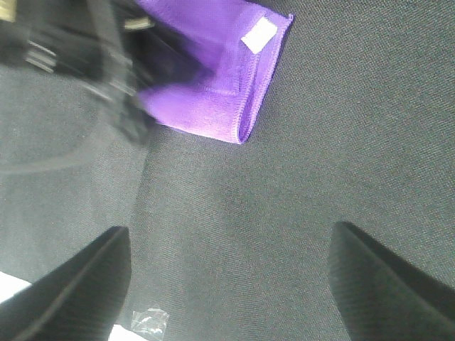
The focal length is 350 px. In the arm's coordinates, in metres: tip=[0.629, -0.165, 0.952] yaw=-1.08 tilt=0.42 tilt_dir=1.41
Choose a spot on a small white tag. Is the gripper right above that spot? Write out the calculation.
Small white tag: pixel (264, 30)
Where the gripper would land: (300, 168)
Error right in the image ≈ -0.033 m
Error up in the image ≈ 0.119 m
Image right, in the arm's axes = (cos(yaw), sin(yaw)) = (cos(-1.08), sin(-1.08)) = (0.471, -0.882)
Image up, in the arm's axes = (-sin(yaw), cos(yaw)) = (0.882, 0.471)
Move = error right * image right + error up * image up = -0.033 * (0.471, -0.882) + 0.119 * (0.882, 0.471) = (0.089, 0.085) m
Target = tip + move = (0.629, -0.165) + (0.089, 0.085) = (0.718, -0.080) m
Length of the move = sqrt(0.089^2 + 0.085^2) = 0.123 m
Lined up (within 0.02 m)? 0.123 >= 0.02, so no
